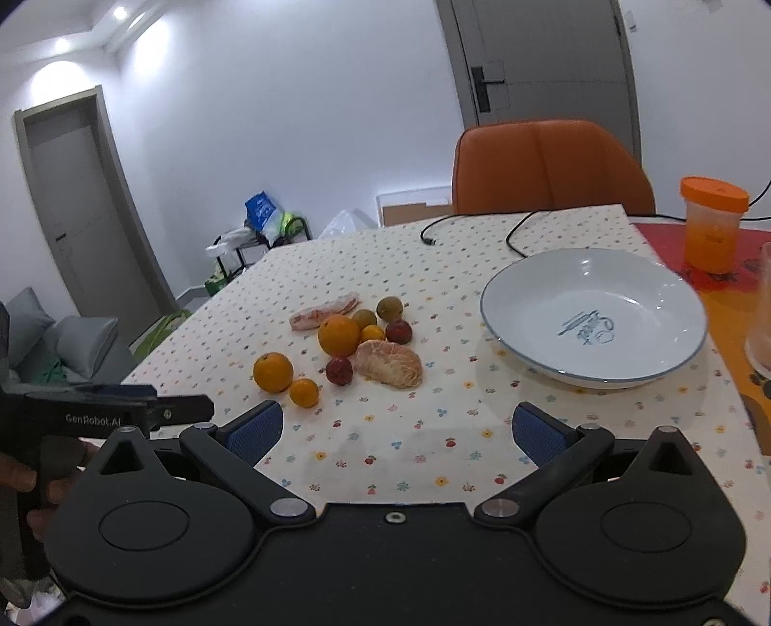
The estimated width of the small tangerine is 1.1 inches.
Of the small tangerine and the greenish fruit, the camera is closer to the small tangerine.
